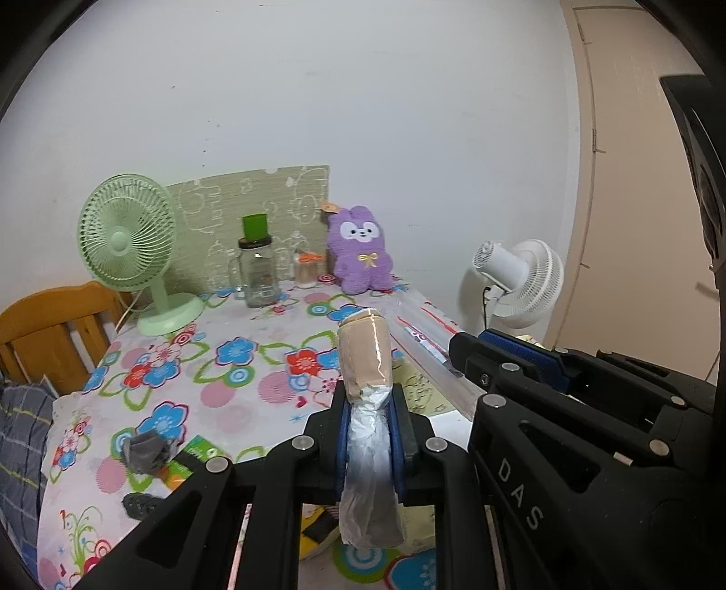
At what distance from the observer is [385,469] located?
0.264ft

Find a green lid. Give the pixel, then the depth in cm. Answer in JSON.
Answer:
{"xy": [256, 228], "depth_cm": 49.4}

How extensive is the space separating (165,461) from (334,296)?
1.504 feet

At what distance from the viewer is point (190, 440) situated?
0.784 ft

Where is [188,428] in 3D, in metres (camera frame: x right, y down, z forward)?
(-0.220, 0.137, 0.274)

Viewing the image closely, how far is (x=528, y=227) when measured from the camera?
2.922 ft

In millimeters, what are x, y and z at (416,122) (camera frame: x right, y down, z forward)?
(135, -521, 604)

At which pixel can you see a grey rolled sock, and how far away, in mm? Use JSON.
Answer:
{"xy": [143, 451], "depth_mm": 198}

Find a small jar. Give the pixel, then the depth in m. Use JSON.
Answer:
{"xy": [308, 272], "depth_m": 0.625}

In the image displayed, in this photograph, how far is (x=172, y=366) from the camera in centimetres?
37.4

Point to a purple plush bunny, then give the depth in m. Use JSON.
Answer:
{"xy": [360, 253], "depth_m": 0.598}

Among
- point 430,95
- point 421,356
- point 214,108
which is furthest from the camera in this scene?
point 430,95

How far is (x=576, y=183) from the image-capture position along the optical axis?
828 mm

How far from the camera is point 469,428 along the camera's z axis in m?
0.28

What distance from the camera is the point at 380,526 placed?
0.251 feet

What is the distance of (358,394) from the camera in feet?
0.31

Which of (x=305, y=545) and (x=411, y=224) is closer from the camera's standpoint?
(x=305, y=545)

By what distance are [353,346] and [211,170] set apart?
2.095 feet

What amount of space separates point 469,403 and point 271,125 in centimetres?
67.0

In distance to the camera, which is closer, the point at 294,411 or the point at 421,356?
the point at 421,356

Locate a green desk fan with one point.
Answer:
[127, 240]

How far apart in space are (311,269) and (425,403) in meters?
0.44
